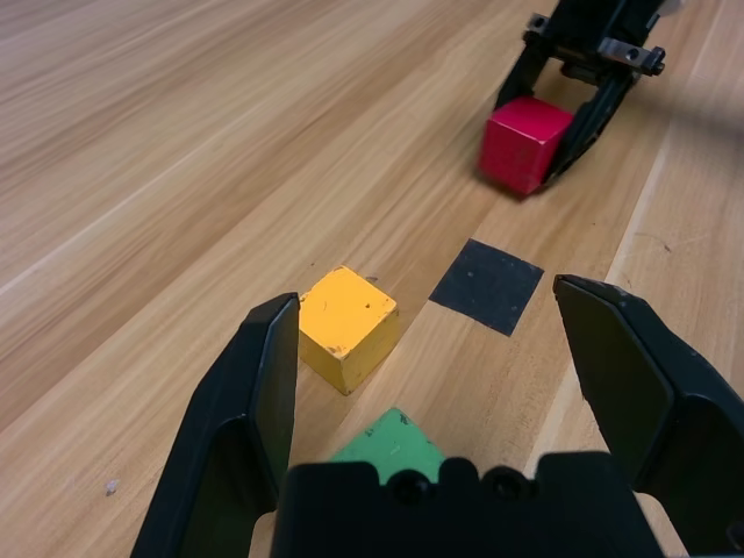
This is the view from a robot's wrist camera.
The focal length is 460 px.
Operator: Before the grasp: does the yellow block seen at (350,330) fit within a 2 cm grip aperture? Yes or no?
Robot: No.
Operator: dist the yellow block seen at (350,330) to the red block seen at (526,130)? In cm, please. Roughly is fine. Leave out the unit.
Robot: 17
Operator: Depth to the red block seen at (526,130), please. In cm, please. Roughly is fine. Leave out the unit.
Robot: 27
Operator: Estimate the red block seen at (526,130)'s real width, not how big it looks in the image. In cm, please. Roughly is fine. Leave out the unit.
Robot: 4
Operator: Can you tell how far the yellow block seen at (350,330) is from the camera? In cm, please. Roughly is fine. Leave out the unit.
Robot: 21
